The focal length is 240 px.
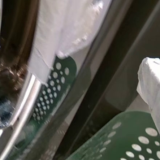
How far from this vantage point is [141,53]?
32.3 cm

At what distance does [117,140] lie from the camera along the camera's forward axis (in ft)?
1.585

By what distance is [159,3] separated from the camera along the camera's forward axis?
25.9cm

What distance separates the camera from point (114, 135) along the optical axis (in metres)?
0.473

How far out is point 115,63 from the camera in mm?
322

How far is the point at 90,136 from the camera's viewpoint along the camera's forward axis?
0.447 meters

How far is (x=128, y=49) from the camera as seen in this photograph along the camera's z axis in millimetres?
305
